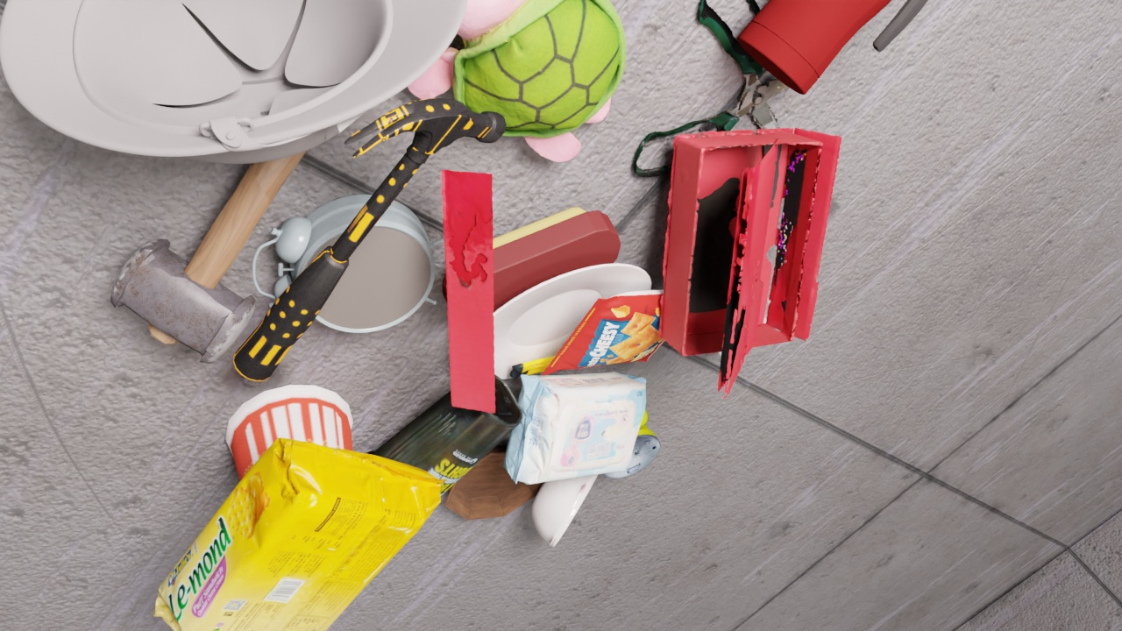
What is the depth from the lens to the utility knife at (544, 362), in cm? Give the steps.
Opposite edges: (510, 370), (655, 350)
Physical size across the line of sight ≈ 16.5 cm
Size in pixels = sqrt((655 - 510)^2 + (370 - 350)^2) = 146 px
Focal length ≈ 800 px
Distance from the camera = focal length * physical size / size in pixels = 800 * 16.5 / 146 = 90.4 cm
